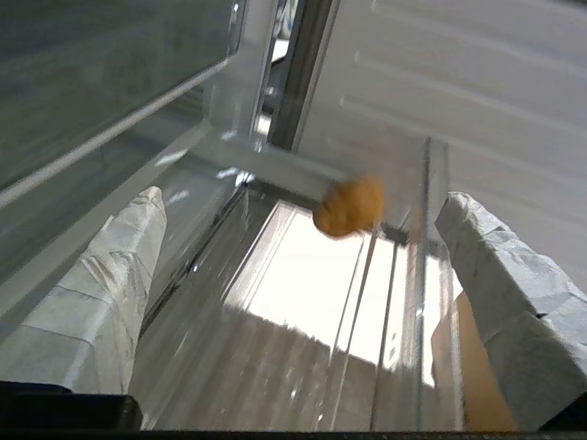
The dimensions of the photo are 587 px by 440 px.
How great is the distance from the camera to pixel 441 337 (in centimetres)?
24.9

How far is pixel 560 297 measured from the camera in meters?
0.092

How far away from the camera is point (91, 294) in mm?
85

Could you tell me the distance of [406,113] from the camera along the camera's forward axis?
42.9cm

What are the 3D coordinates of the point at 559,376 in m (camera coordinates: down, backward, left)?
(0.031, -0.080, -0.052)

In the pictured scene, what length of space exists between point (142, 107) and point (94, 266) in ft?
0.775

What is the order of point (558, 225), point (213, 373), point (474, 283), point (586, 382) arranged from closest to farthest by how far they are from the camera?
point (586, 382)
point (474, 283)
point (213, 373)
point (558, 225)

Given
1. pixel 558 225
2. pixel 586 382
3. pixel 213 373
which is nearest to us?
pixel 586 382

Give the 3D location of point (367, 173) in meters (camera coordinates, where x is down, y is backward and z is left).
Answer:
(-0.055, -0.478, -0.087)

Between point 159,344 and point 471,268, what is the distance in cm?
28.9

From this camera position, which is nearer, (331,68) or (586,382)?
(586,382)

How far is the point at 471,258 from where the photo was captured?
116 millimetres

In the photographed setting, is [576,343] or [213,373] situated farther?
[213,373]

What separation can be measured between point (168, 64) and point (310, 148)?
206 mm

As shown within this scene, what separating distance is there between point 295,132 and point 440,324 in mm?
293

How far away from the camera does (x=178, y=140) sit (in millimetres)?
464

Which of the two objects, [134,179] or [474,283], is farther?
[134,179]

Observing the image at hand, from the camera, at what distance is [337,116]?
1.479 ft

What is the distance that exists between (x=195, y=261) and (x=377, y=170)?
23.3 centimetres

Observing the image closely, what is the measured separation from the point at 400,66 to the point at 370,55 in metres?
0.031

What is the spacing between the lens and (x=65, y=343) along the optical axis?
0.074 m

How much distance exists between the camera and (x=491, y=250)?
0.107 metres

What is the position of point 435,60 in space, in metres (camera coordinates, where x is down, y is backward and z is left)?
(-0.154, -0.392, -0.136)
